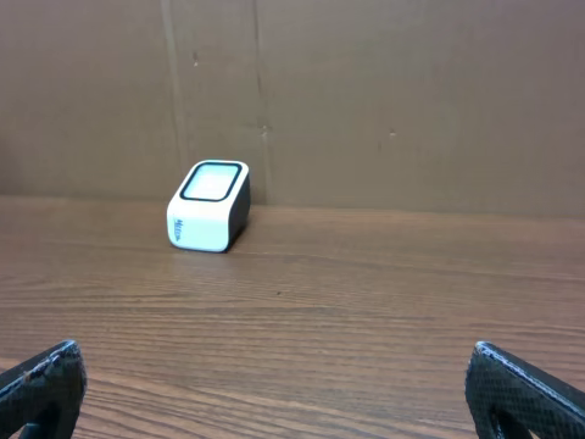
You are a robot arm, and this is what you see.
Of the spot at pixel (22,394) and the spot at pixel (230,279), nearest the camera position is the spot at pixel (22,394).
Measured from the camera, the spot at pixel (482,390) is 0.091 m away.
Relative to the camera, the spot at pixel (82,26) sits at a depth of 0.604 m.
